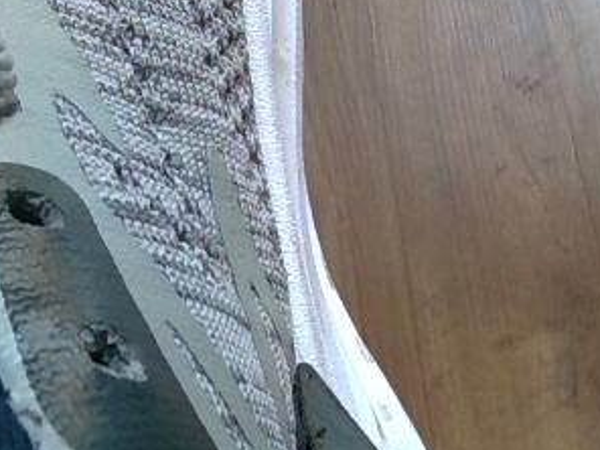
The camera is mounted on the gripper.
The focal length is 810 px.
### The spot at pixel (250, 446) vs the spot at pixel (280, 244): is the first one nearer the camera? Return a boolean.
true

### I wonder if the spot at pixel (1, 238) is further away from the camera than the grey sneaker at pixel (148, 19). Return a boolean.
false

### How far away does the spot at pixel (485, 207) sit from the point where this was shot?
51.0 centimetres

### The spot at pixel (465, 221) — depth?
50.9 centimetres

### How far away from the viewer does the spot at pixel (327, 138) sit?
53.5 centimetres

